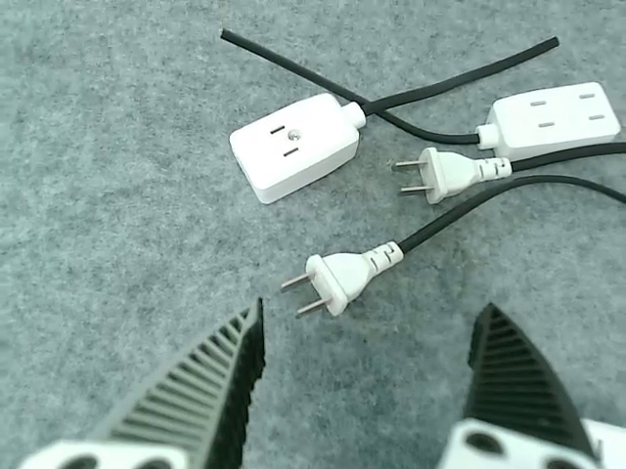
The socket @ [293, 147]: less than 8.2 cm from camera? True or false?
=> False.
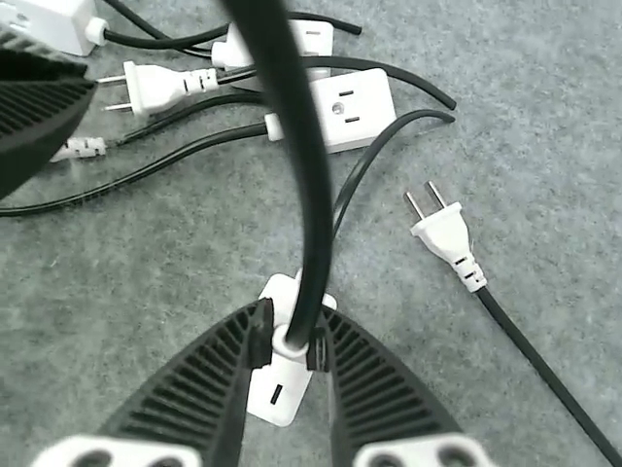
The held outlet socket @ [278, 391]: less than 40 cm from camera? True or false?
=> True.
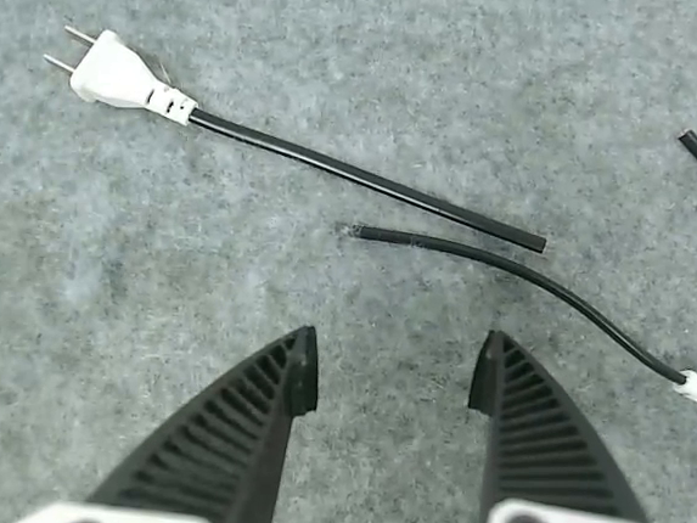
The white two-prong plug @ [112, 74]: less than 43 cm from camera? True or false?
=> True.
